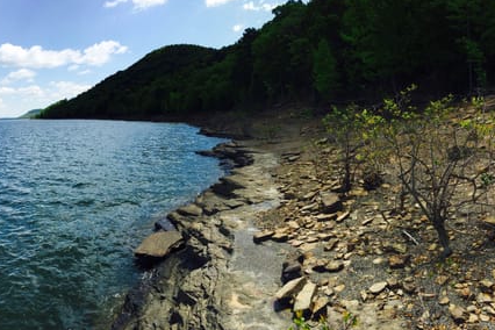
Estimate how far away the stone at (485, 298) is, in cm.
612.1
